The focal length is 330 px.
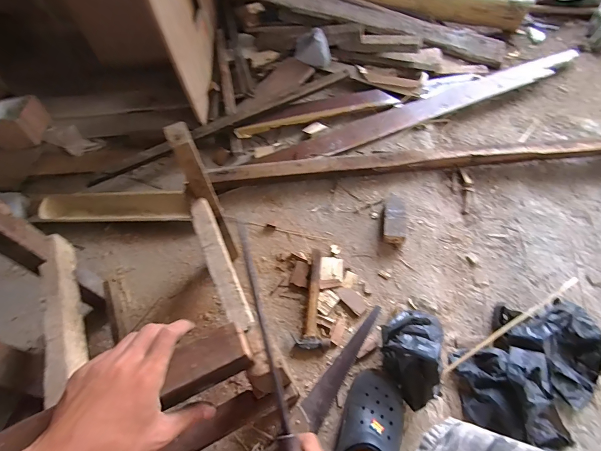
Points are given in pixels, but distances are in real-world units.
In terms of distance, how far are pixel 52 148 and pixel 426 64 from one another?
1.364 meters

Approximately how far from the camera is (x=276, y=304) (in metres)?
0.839

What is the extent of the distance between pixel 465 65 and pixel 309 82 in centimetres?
60.6

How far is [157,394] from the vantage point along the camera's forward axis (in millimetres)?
294

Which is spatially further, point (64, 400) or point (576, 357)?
point (576, 357)

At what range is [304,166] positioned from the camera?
1.003m

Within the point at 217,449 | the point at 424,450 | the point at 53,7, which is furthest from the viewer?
the point at 53,7

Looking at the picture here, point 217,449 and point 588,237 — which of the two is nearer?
point 217,449

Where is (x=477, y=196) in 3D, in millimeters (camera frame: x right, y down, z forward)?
(539, -89, 1002)

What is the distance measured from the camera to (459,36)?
1.294 meters

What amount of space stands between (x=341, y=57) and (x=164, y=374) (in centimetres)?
128.2

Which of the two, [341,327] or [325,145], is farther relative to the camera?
[325,145]

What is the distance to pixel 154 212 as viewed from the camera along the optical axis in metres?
1.005

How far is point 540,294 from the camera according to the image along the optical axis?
2.758ft

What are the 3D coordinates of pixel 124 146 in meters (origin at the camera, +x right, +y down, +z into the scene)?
(-0.648, -0.291, 1.213)

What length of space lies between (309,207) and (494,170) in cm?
60.1

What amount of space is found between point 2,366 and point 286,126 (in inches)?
36.83

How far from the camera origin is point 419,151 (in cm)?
103.7

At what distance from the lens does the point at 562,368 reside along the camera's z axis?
710 millimetres

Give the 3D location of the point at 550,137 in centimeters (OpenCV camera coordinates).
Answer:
(83.1, -29.2, 109.7)

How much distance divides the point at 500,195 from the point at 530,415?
61.0cm

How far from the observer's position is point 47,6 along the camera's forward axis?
3.793 feet

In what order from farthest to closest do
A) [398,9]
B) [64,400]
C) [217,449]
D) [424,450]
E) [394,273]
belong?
[398,9] > [394,273] > [217,449] > [424,450] > [64,400]
